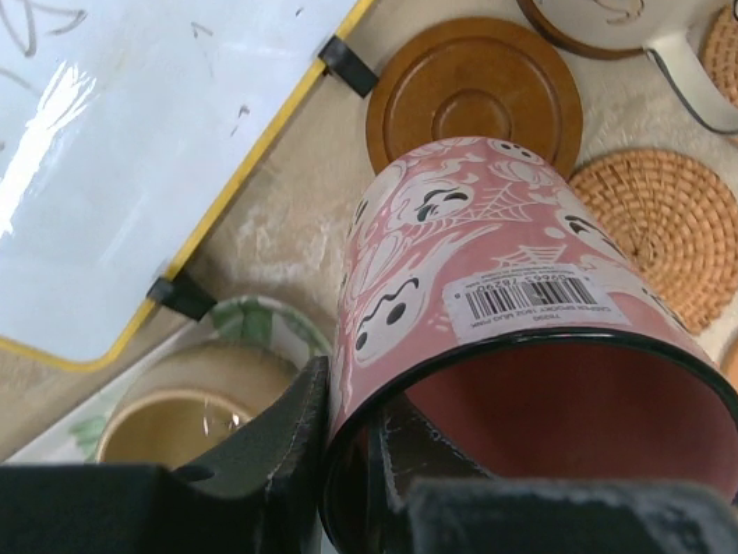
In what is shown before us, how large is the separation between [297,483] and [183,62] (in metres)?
0.228

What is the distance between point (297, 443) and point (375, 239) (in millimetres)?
64

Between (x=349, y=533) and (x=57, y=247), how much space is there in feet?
0.869

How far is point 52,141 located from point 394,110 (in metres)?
0.160

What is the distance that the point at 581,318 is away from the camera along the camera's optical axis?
0.089 meters

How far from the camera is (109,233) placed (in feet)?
0.880

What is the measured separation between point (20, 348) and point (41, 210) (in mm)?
77

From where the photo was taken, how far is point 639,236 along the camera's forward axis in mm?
278

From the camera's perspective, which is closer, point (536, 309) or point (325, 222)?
point (536, 309)

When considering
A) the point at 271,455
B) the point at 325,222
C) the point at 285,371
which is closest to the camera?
the point at 271,455

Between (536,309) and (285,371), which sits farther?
(285,371)

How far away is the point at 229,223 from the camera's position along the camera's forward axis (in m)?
0.308

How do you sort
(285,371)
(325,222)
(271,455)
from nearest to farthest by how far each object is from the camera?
(271,455) → (285,371) → (325,222)

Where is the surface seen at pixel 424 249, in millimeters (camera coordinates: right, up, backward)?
(12, 6, -118)

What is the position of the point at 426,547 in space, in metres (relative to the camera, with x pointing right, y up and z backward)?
(0.003, -0.016, -0.031)

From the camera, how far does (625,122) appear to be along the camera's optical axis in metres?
0.275

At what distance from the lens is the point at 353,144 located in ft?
0.962

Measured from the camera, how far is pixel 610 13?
215 millimetres

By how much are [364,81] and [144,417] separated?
0.616ft

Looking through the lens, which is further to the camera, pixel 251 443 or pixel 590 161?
pixel 590 161

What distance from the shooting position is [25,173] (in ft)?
0.801

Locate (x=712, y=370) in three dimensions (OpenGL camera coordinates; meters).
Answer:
(0.058, -0.016, -0.089)

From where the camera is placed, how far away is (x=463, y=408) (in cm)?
16.8
